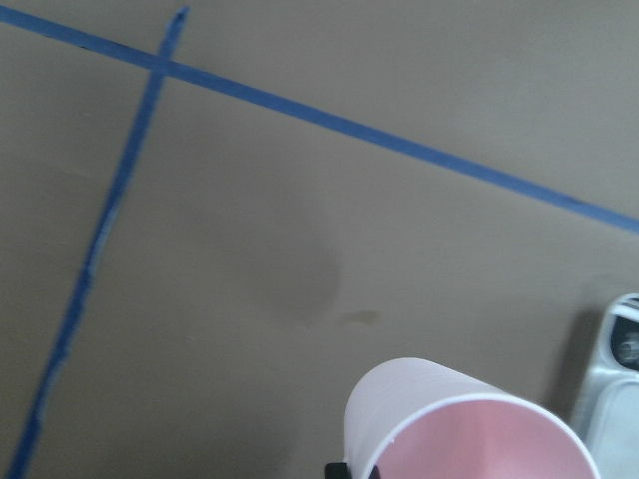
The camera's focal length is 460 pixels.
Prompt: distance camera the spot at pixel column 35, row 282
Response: Approximately 28 cm.

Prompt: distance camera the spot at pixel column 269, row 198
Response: Approximately 30 cm.

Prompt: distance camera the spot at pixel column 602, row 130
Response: Approximately 34 cm.

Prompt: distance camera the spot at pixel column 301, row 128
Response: Approximately 31 cm.

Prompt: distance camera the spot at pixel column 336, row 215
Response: Approximately 31 cm.

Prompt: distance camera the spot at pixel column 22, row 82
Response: Approximately 28 cm.

